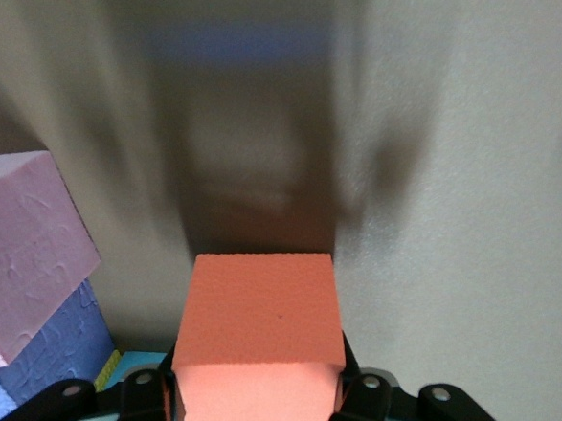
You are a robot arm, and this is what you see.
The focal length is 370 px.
Query: Please tell me the depth of pixel (528, 167) as seen from the camera. (in cm) Just the number.
Result: 13.5
Query: How do pixel (62, 216) and pixel (63, 46) compare, which is closer to the camera?
Result: pixel (63, 46)
Query: Which one is more in the foreground, pixel (58, 300) or pixel (442, 74)?
Result: pixel (442, 74)
